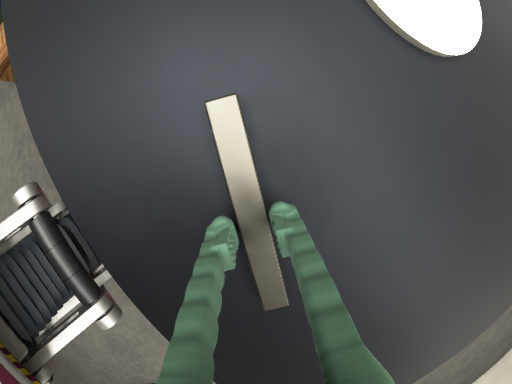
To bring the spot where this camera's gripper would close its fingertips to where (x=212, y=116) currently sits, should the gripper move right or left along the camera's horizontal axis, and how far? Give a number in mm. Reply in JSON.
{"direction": "left", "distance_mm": 28}

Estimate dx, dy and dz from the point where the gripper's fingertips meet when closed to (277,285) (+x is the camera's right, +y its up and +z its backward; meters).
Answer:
(0.020, -0.053, -0.024)

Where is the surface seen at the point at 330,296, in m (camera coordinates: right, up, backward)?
(0.025, -0.035, -0.076)

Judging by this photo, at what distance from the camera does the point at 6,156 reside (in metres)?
0.898

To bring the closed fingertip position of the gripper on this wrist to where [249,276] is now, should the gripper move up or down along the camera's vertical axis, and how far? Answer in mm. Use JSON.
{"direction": "down", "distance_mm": 53}

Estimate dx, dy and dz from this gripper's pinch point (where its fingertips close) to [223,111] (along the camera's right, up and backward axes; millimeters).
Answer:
(-20, 79, 10)

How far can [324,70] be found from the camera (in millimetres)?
175

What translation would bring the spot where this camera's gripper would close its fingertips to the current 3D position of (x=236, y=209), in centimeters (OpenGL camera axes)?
(-1.2, 1.2, -0.7)

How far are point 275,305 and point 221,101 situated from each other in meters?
0.171

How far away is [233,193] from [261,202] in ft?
0.069

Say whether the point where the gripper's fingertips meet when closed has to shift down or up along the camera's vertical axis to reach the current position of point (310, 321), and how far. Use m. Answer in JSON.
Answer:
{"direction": "down", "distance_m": 0.021}

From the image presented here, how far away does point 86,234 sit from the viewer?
20.2 centimetres

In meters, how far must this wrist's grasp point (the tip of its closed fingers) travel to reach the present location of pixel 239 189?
0.028

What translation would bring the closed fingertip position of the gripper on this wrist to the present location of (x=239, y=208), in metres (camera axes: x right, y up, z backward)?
(-0.010, 0.012, -0.007)

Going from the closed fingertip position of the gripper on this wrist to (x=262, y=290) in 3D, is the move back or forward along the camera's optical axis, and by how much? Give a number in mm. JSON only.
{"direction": "forward", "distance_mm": 25}

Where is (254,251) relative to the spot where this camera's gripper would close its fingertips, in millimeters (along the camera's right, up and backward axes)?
(1, -21, -16)

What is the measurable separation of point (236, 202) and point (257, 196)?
0.016m

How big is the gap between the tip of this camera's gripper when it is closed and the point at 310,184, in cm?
6.1

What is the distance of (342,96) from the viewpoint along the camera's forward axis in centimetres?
18.0

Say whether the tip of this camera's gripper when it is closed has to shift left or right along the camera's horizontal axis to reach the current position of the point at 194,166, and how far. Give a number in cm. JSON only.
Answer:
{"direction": "left", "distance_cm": 4.7}
